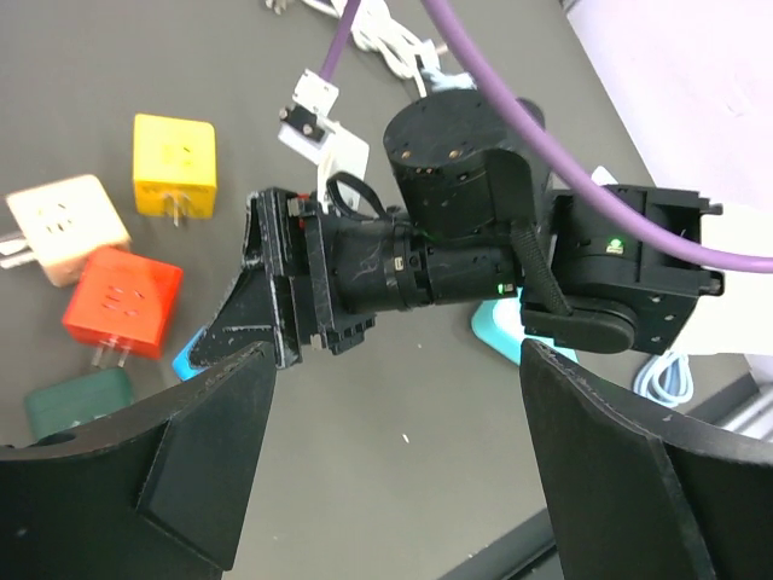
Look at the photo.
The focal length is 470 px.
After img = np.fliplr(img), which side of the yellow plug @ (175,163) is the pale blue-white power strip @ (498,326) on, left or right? Left
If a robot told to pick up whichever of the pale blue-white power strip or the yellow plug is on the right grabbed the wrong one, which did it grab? The yellow plug
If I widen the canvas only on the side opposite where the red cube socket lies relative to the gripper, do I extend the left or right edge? Right
